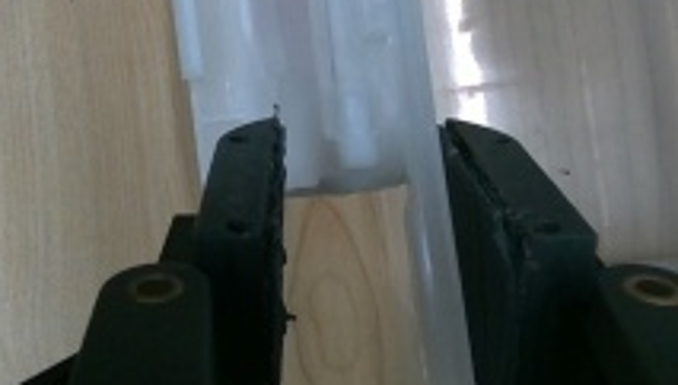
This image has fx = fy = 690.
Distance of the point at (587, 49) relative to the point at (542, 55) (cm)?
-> 1.2cm
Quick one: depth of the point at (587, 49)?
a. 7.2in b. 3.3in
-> a.
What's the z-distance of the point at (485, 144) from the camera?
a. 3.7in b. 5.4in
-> a.
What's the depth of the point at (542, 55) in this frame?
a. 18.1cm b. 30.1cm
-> a.
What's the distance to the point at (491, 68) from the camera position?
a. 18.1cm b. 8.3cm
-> a.
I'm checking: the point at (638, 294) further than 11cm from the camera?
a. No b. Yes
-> a.
